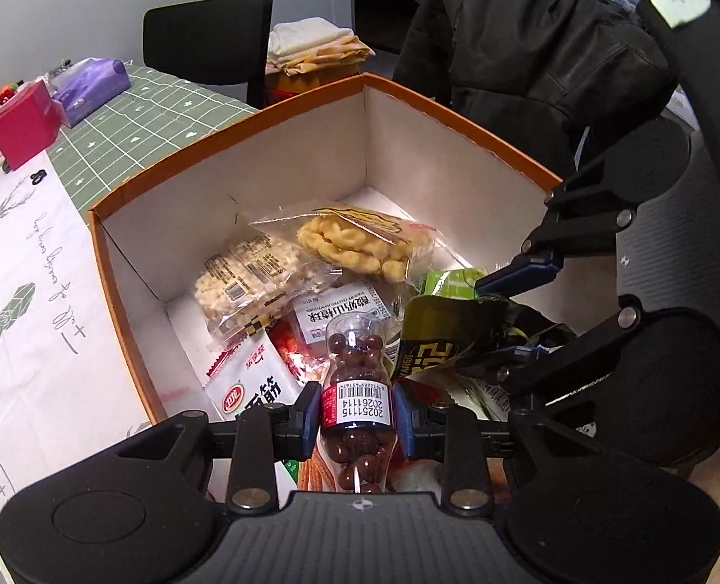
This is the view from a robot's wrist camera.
depth of the yellow puff packet near column 360, row 244: 219 mm
the black jacket near column 533, row 56 depth value: 439 mm
depth reading for the black chair near column 208, row 36: 514 mm
